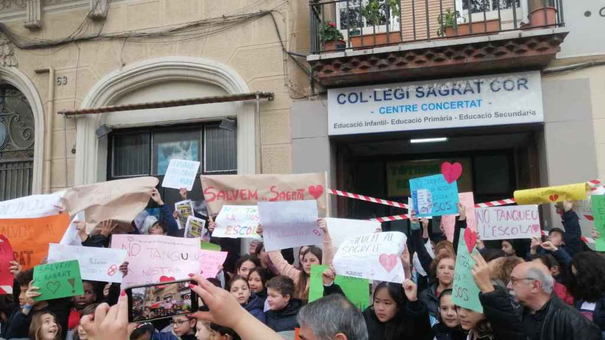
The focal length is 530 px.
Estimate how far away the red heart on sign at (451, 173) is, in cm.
464.1
